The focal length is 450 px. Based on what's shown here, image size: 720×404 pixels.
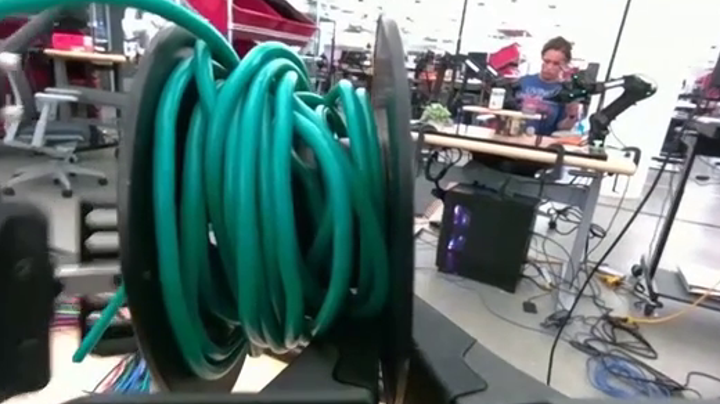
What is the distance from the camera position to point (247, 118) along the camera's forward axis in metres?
0.083

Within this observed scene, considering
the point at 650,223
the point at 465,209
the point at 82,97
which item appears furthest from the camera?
the point at 650,223

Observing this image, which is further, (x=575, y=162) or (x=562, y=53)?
(x=562, y=53)

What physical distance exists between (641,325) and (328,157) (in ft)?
8.504

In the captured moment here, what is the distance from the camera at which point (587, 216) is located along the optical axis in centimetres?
239.4

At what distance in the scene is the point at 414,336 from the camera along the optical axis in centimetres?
7.6

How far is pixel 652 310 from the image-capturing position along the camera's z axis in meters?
2.309

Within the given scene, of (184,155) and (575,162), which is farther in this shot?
(575,162)

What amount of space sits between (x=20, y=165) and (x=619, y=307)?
4063 mm

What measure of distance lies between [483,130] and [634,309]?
1.209 meters

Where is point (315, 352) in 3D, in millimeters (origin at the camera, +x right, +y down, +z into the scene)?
(-7, 23, 67)

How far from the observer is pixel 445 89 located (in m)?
2.633

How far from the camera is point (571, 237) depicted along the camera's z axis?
2.610m

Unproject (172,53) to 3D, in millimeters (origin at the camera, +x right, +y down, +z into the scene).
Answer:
(-38, -30, 89)

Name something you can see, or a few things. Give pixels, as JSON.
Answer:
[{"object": "teal-green wire", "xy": [262, 194]}]

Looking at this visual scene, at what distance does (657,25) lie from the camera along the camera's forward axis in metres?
3.741

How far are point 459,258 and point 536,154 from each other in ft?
2.361

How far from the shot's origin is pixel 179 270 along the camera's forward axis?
0.266ft
